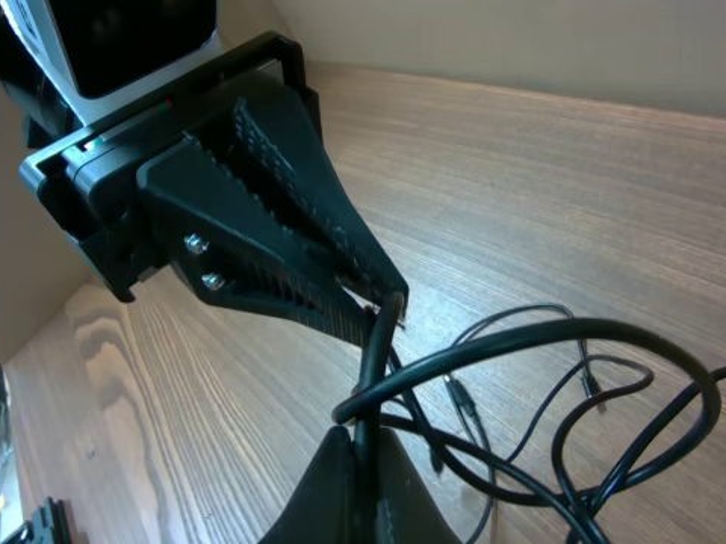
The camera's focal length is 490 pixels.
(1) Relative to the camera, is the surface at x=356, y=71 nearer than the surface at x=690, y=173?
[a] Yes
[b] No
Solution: b
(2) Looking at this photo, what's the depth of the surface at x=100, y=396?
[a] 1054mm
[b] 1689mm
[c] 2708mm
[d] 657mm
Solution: d
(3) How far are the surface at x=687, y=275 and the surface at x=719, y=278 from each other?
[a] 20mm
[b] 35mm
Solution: a
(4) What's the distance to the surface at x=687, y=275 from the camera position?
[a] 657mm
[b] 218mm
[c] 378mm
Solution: c
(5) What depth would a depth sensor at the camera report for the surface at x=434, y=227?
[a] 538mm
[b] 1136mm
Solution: a
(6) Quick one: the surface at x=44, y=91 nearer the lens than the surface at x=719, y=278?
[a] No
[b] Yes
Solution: b
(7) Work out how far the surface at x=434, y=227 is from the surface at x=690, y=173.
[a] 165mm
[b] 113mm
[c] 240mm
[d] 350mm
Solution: c
